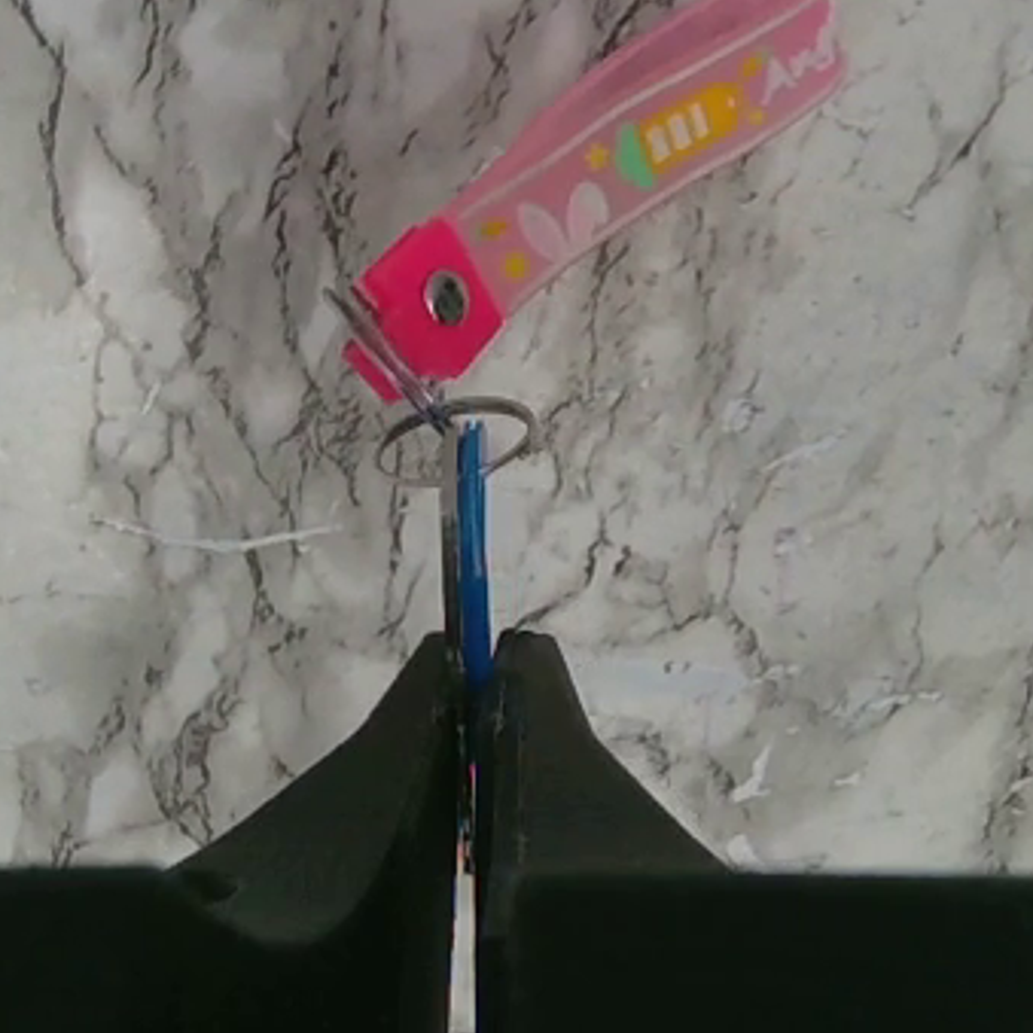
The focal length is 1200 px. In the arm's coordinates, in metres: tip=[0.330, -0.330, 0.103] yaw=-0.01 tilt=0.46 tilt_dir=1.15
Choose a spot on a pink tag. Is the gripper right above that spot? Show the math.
Pink tag: pixel (745, 62)
Where the gripper would land: (412, 421)
Error right in the picture ≈ 0.052 m
Error up in the picture ≈ 0.064 m
Picture right, in the arm's axes = (cos(yaw), sin(yaw)) = (cos(-0.01), sin(-0.01)) = (1.000, -0.010)
Picture up, in the arm's axes = (-sin(yaw), cos(yaw)) = (0.010, 1.000)
Move = error right · picture right + error up · picture up = 0.052 · (1.000, -0.010) + 0.064 · (0.010, 1.000) = (0.053, 0.063) m
Target = tip + move = (0.330, -0.330) + (0.053, 0.063) = (0.383, -0.267) m
Length of the move = √(0.053² + 0.063²) = 0.082 m
Lined up (within 0.02 m)? 0.082 ≥ 0.02, so no
